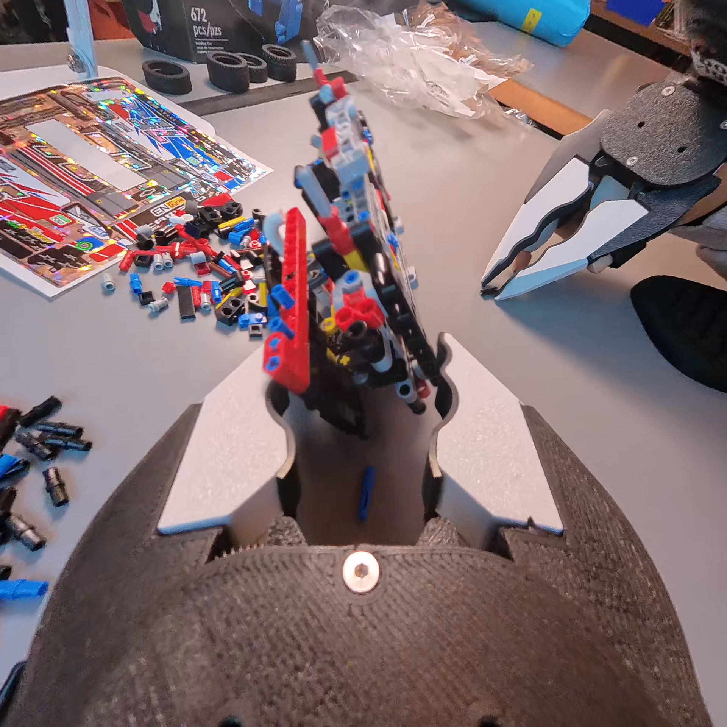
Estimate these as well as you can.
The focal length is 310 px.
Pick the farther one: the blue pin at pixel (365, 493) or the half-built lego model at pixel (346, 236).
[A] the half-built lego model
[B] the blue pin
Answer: [B]
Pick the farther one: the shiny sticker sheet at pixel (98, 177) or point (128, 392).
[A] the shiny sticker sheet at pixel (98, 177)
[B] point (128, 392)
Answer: [A]
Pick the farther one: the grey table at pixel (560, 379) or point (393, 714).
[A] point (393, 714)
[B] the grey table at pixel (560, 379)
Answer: [B]
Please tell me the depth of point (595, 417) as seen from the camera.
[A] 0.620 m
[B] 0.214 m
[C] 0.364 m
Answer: [B]
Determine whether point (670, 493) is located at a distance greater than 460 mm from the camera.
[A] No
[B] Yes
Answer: [A]
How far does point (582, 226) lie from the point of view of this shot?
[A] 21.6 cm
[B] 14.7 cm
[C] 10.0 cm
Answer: [A]
